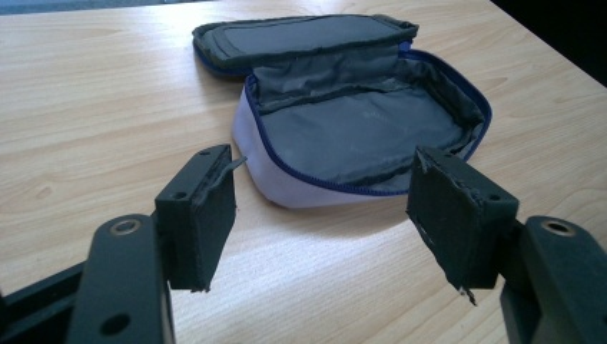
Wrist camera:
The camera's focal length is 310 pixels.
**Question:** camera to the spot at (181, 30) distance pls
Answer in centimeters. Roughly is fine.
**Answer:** Close to 32 cm.

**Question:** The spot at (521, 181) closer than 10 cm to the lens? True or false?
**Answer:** false

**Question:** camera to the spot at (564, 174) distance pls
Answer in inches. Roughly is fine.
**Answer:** Roughly 12 in.

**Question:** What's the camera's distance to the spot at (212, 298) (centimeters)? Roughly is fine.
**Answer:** 18 cm.

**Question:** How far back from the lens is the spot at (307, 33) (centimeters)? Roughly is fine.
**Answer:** Looks like 29 cm.

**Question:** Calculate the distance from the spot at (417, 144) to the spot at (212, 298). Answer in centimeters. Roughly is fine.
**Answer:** Estimated: 21 cm.

